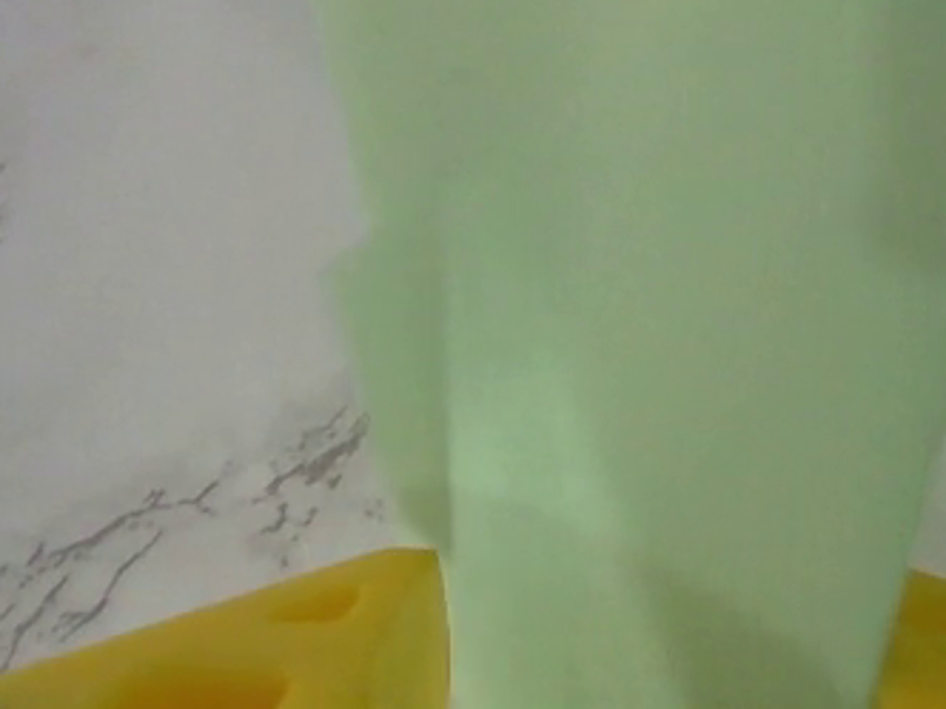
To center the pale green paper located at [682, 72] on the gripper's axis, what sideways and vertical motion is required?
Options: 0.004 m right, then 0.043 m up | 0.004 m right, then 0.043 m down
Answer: 0.004 m right, then 0.043 m up
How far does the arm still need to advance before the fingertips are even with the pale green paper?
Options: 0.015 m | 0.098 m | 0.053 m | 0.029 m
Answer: 0.015 m
